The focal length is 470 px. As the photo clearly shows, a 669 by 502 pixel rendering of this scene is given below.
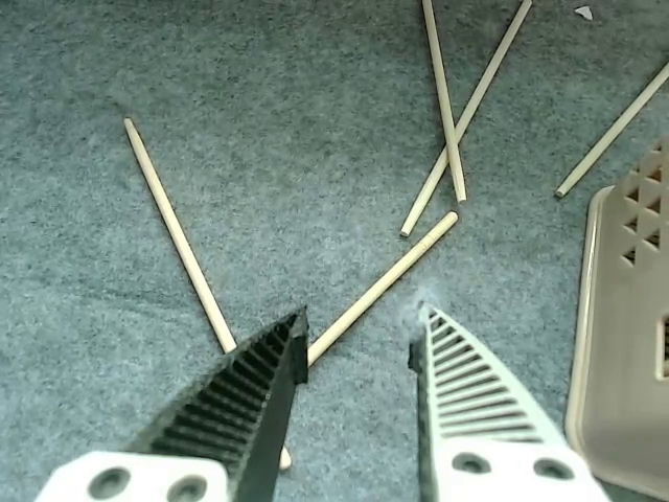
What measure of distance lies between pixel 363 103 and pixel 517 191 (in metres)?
0.097

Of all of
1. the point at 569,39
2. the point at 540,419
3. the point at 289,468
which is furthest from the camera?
the point at 569,39

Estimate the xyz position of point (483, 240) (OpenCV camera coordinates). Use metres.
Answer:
(0.074, -0.005, 0.233)

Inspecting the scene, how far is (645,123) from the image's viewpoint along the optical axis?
0.875 ft

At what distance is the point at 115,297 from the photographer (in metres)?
0.214

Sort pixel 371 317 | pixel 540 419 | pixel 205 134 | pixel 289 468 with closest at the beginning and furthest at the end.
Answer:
pixel 540 419 → pixel 289 468 → pixel 371 317 → pixel 205 134

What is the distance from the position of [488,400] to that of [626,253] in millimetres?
148

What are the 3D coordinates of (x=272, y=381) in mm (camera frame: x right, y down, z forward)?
(-13, 28, 102)

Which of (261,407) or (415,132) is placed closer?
(261,407)

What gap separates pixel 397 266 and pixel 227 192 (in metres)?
0.093

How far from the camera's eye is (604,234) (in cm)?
22.6

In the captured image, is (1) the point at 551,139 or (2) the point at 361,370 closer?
(2) the point at 361,370

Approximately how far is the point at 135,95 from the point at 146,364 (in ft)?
0.496

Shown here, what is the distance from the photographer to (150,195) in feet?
0.778

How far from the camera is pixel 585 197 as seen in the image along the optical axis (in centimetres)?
24.5

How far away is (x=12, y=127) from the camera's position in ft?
0.829

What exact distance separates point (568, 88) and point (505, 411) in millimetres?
249

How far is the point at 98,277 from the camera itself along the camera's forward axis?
218 millimetres

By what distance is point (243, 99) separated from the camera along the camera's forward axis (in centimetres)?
26.5

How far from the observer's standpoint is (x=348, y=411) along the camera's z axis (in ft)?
0.645

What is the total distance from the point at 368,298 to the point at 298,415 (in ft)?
0.190

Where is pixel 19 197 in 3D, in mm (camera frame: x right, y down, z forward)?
(-156, -27, 235)

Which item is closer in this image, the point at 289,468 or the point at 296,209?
the point at 289,468
